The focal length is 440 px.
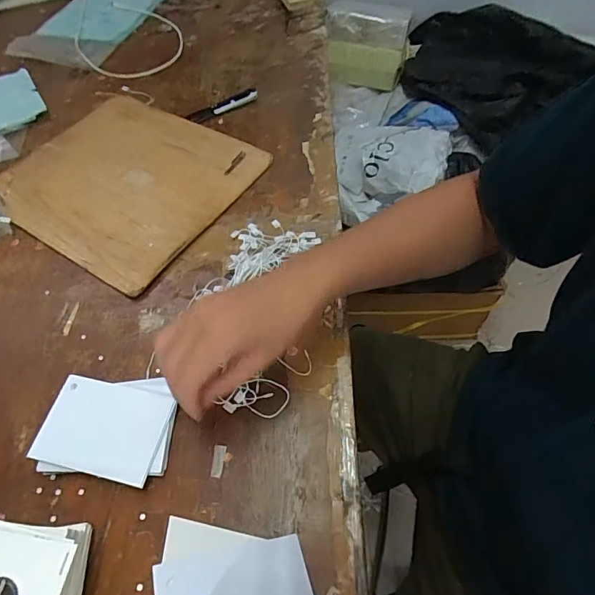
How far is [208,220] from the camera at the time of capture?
48.9 cm

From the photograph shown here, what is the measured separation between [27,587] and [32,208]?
0.395 metres

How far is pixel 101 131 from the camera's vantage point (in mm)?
569

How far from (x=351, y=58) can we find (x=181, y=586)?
1.302 meters

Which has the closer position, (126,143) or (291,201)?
(291,201)

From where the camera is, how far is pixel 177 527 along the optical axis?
23.9 centimetres

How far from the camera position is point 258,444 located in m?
0.352

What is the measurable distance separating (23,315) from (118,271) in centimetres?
10.1

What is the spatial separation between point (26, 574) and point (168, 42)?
2.370ft

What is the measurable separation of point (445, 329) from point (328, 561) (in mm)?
922

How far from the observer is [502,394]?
1.402 feet

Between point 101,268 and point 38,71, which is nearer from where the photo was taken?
point 101,268

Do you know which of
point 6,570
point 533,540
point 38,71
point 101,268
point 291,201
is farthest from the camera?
point 38,71

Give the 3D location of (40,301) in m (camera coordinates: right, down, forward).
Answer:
(-0.262, 0.004, 0.442)

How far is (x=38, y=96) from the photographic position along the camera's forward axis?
0.623 metres

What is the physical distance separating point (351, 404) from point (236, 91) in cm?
48.6

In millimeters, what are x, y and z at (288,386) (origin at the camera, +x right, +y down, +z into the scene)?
(-8, 76, 376)

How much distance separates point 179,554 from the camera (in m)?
0.231

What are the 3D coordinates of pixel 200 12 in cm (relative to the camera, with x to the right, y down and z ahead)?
(-16.7, -48.8, 75.0)

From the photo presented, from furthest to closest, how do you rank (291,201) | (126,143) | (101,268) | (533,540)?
1. (126,143)
2. (291,201)
3. (101,268)
4. (533,540)

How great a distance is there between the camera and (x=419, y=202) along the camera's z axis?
395 mm

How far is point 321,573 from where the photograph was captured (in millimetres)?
302

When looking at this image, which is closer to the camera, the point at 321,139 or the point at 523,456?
the point at 523,456
